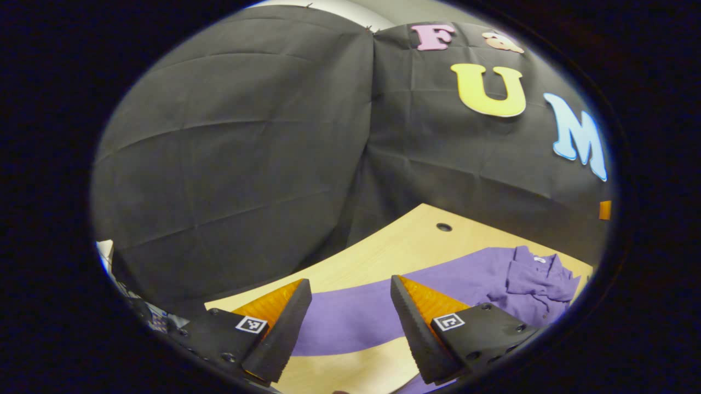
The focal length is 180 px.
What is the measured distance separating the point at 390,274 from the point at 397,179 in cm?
68.4

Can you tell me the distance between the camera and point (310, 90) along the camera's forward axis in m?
0.668

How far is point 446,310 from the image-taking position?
2.94 inches

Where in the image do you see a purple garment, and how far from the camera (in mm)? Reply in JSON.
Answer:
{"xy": [437, 284], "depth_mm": 260}

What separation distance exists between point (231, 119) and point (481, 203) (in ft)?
3.476

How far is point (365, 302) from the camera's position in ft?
0.766

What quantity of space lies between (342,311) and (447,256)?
272 mm

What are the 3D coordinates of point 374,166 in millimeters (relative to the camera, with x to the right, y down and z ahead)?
(146, -230, 988)

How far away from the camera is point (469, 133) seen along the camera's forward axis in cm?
55.5

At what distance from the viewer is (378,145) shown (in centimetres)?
93.8

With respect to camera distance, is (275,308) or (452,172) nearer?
(275,308)

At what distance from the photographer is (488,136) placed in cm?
48.9

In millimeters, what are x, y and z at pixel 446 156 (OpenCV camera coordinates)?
(421, -220, 661)

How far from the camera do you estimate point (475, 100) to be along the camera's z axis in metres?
0.482

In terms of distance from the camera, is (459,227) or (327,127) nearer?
(459,227)

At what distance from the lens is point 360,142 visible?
957mm

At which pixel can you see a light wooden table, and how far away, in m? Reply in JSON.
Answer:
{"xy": [395, 246], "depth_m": 0.386}

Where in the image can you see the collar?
(521,255)

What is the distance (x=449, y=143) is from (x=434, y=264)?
595mm

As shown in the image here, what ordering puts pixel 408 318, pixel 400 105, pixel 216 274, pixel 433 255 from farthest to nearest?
1. pixel 400 105
2. pixel 216 274
3. pixel 433 255
4. pixel 408 318
